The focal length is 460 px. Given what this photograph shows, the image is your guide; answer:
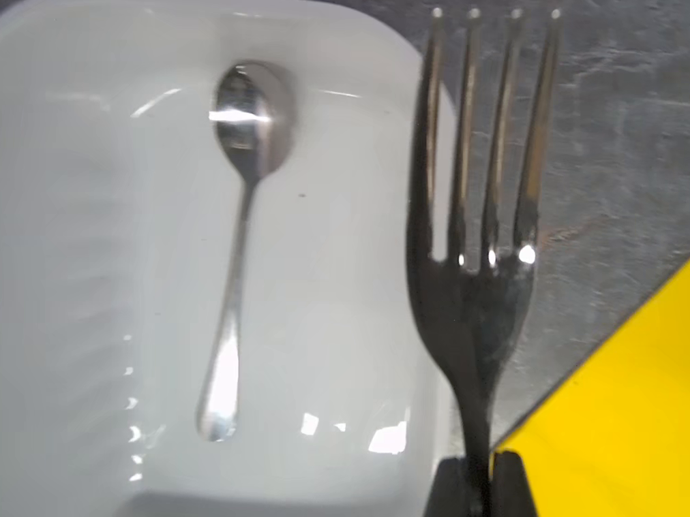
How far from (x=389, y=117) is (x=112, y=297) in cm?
14.6

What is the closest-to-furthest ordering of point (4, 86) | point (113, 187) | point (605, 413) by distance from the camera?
point (4, 86)
point (605, 413)
point (113, 187)

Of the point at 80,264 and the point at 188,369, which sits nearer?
the point at 80,264

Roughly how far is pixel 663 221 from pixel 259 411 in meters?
0.213

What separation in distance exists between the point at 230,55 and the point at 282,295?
0.101 metres

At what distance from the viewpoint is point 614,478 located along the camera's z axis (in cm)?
21.3

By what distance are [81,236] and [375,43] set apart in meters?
0.150

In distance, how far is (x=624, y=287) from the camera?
199mm

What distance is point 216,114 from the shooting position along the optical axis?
0.705 ft

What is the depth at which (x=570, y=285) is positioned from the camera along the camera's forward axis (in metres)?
0.204

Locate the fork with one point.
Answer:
(472,306)

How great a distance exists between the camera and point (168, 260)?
0.242 meters

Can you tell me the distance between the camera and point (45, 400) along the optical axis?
22.1cm

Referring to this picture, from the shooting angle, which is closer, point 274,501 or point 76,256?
point 76,256

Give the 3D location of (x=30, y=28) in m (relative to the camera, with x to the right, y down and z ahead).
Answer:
(-0.095, -0.069, 0.173)

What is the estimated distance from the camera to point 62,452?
0.757 feet

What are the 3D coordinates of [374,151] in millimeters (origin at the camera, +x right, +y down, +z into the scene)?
(15, -47, 214)

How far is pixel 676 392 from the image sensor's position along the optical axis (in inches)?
7.86

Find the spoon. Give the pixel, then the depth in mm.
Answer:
[237, 246], 233 mm
